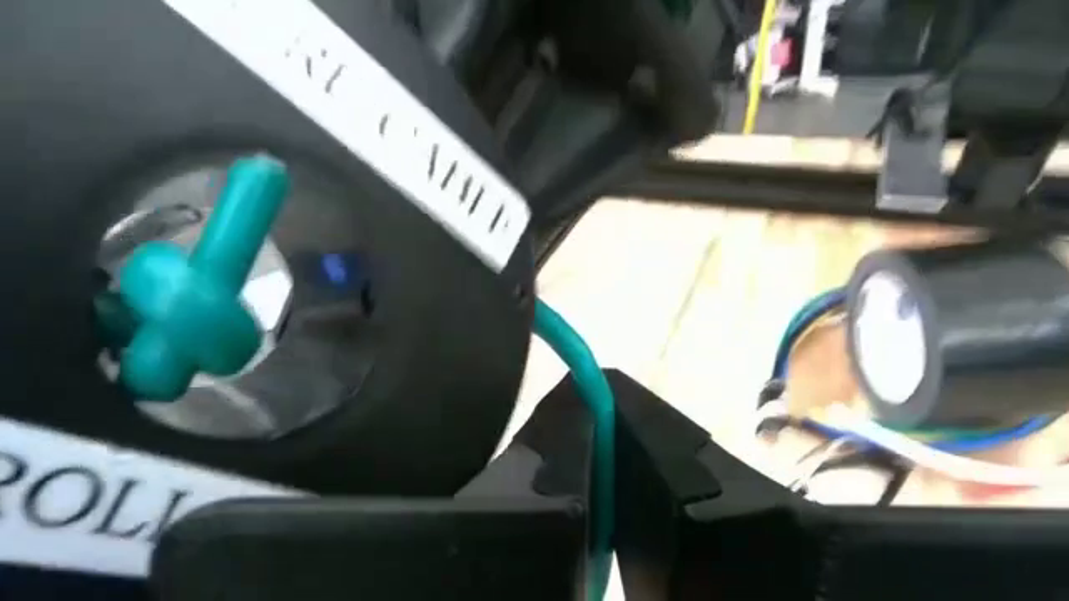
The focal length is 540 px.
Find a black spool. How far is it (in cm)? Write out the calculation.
Pixel: (956, 308)
Endpoints: (956, 247), (960, 425)
Span in pixels = √((960 - 956)² + (425 - 247)²) = 178 px
Actual span ≈ 9.6 cm
Distance = focal length × actual span / span in pixels = 540 × 9.6 / 178 = 29.1 cm
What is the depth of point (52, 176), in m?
0.041
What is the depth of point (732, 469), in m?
0.065
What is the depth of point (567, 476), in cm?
6.3
